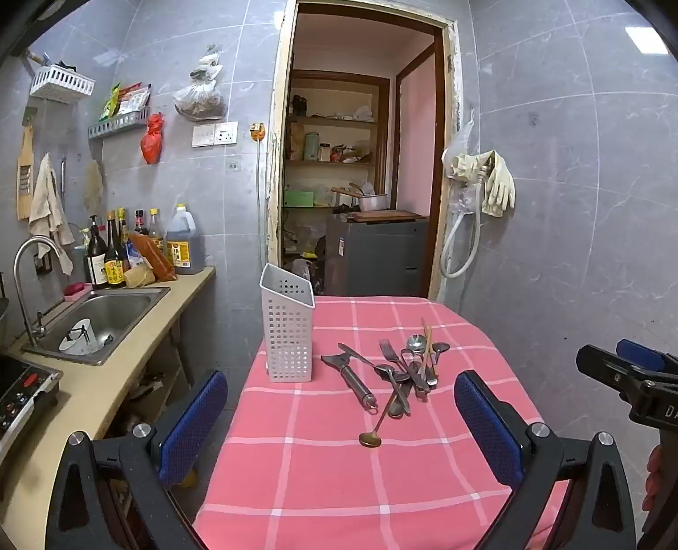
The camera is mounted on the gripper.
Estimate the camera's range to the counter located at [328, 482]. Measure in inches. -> 9
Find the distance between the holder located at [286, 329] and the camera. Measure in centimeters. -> 39
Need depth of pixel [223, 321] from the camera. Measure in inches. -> 42
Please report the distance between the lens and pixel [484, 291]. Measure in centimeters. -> 102
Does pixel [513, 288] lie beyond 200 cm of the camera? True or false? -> False
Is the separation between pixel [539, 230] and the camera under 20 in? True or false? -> False
